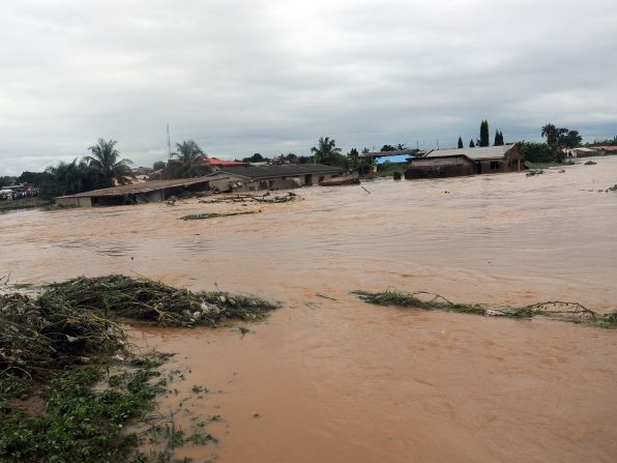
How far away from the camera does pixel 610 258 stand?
977 centimetres

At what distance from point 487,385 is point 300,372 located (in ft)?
6.13

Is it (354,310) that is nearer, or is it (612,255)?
(354,310)

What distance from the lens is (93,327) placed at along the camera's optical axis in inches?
235

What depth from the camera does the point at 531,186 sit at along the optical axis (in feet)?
95.5

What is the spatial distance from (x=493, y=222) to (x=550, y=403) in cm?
1204

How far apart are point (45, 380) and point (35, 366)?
0.25 metres

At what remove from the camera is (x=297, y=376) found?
5.21 meters

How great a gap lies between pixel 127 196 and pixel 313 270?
96.6ft

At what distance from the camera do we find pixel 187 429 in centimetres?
409

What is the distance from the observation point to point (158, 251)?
14.3 metres

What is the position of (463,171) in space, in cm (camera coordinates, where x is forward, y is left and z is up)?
(4545, -1410, 547)

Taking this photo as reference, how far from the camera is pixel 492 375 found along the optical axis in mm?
4991

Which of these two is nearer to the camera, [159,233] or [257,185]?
[159,233]

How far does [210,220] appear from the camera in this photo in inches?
871

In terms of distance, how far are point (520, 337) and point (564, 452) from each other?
2.40 meters

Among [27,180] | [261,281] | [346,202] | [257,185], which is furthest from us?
[27,180]

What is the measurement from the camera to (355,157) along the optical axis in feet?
222

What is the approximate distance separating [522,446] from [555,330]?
2786 mm

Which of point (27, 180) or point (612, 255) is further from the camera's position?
point (27, 180)

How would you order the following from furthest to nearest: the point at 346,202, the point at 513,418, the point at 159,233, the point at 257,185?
1. the point at 257,185
2. the point at 346,202
3. the point at 159,233
4. the point at 513,418

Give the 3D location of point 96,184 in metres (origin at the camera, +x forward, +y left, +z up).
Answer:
(45.84, 19.73, 4.34)

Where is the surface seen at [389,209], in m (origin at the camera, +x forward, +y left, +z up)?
(22.29, -3.64, 0.98)
